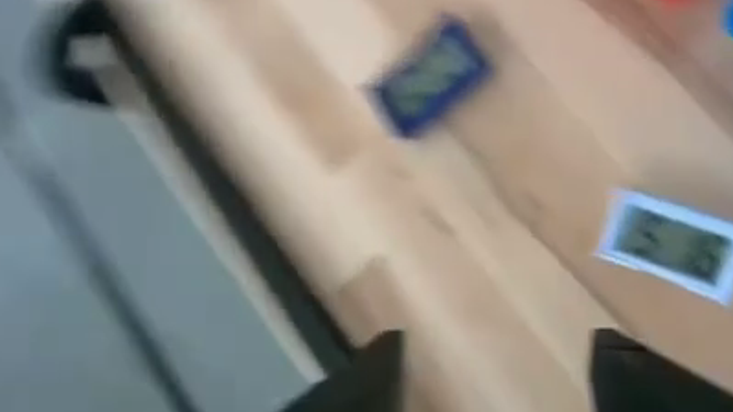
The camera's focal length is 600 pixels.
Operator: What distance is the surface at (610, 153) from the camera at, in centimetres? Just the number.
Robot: 28.0
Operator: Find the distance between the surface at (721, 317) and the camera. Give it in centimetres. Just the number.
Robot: 25.7
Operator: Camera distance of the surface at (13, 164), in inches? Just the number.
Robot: 76.4
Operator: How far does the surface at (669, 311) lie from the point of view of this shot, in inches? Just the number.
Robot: 10.6
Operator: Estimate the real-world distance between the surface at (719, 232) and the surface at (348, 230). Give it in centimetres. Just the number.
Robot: 20.1
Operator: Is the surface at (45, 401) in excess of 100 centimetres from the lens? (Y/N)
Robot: Y
